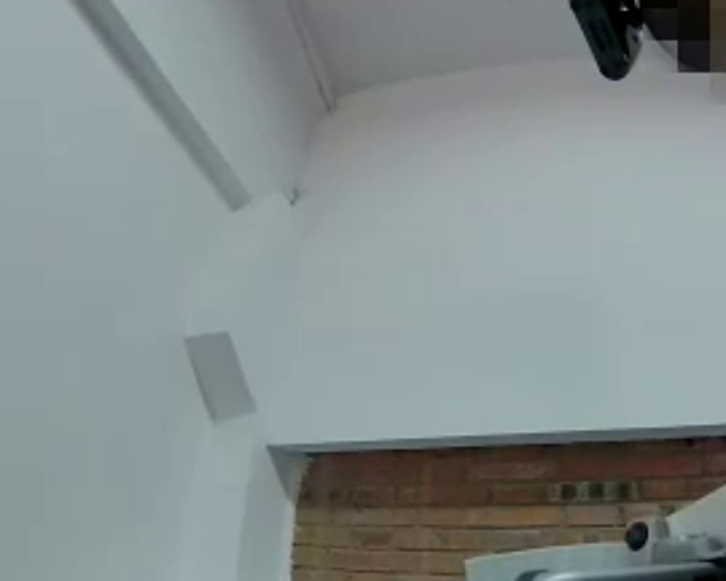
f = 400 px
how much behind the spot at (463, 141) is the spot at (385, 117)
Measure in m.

0.26

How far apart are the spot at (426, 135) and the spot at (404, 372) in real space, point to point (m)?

0.95

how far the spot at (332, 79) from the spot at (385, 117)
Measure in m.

0.39

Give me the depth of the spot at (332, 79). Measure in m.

1.86

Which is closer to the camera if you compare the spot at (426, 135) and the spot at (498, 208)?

spot at (498, 208)

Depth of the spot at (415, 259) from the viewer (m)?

1.14

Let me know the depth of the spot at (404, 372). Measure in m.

0.94

